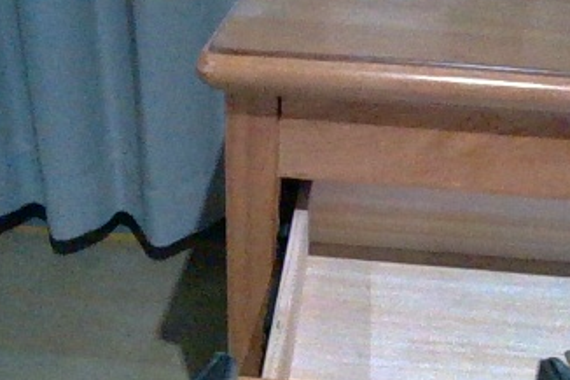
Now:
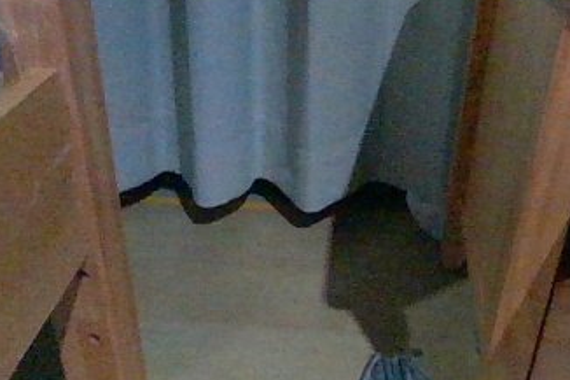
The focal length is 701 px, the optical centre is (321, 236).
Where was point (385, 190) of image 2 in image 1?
hidden
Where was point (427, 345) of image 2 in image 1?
out of view
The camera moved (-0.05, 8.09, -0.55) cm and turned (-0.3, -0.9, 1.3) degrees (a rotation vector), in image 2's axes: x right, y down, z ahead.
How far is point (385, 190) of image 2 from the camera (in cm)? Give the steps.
Match in image 1: hidden, so can't triangulate
Estimated depth ≈ 118.9 cm
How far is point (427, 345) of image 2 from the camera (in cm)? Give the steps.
Match in image 1: out of view, so can't triangulate
Estimated depth ≈ 84.5 cm
